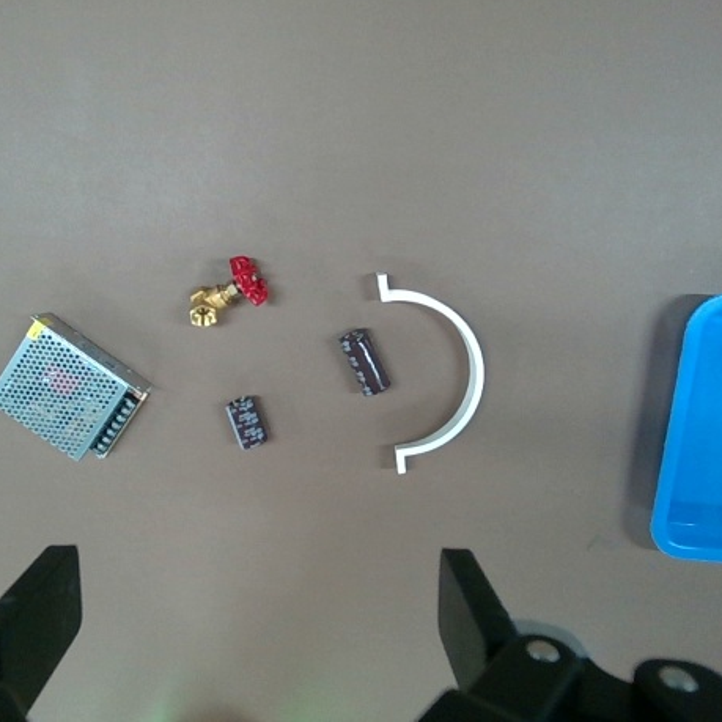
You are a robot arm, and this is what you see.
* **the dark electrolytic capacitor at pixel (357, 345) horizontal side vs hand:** Right
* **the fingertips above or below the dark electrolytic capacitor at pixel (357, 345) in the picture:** Below
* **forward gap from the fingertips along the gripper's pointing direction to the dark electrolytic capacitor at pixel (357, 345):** 0.431 m
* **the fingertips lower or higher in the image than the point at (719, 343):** Lower
